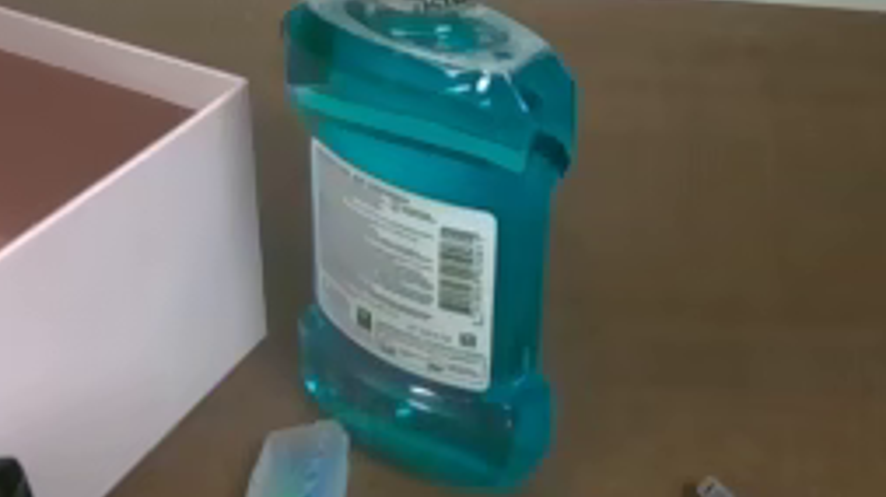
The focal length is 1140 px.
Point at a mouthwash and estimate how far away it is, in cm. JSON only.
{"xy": [414, 180], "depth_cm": 26.5}
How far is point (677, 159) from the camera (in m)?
0.48
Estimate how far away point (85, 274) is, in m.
0.27
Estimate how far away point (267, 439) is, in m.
0.33
